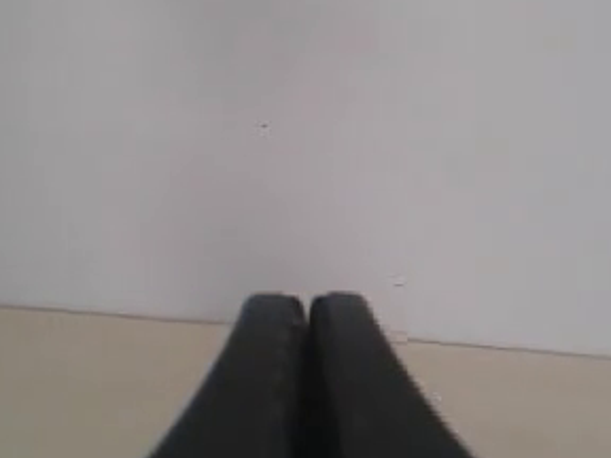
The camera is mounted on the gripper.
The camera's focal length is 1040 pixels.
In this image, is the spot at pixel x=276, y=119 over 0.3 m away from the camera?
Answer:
yes
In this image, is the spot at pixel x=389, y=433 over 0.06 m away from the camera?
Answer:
yes
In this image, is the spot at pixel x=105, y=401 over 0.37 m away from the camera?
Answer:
yes
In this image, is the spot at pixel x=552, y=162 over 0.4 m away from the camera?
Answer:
yes
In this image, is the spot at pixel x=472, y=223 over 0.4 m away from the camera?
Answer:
yes
